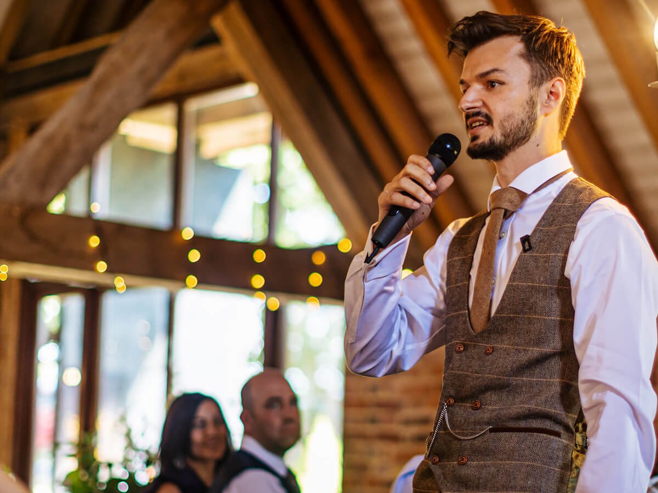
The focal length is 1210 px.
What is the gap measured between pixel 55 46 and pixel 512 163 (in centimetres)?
780

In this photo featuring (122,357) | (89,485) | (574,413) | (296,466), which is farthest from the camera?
(122,357)

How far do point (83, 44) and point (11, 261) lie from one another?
147 inches

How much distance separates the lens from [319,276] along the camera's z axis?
652cm

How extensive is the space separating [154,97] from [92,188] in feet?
3.28

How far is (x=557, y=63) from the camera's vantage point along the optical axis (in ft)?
6.83

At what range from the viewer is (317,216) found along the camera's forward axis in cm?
751

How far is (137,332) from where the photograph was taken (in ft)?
28.5

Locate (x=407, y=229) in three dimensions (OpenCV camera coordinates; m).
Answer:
(0.14, -0.03, 2.12)

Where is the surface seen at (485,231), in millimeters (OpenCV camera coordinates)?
(272, -26, 2093)

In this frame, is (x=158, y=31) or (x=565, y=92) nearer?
(x=565, y=92)

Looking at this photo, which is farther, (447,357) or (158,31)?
(158,31)

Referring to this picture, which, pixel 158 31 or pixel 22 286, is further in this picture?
pixel 22 286

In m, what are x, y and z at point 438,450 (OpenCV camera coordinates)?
(0.18, 0.34, 1.97)

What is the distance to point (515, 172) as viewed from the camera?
2.08 metres

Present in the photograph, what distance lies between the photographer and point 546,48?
207cm

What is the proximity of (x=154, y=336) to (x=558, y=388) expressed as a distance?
6832mm

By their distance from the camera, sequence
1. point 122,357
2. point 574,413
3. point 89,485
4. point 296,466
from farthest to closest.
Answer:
1. point 122,357
2. point 296,466
3. point 89,485
4. point 574,413

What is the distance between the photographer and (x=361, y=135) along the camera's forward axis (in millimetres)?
6370

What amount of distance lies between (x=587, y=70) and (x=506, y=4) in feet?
1.59

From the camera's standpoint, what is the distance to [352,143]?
6485mm

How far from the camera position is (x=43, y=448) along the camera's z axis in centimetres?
946

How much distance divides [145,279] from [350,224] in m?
1.17
